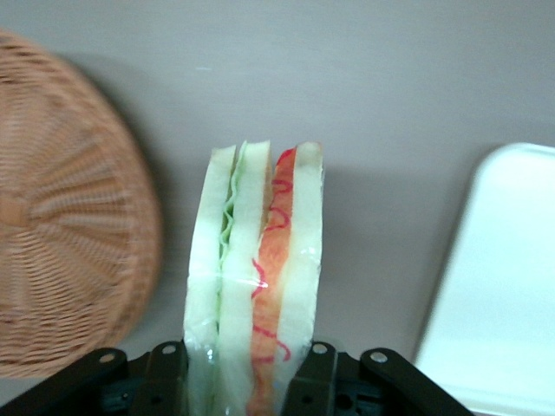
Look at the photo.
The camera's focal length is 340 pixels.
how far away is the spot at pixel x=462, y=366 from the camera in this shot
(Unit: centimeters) 33.6 cm
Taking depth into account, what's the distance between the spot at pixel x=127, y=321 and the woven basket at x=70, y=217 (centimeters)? 10.8 cm
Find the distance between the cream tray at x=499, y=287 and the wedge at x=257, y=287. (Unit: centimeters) 28.6 cm
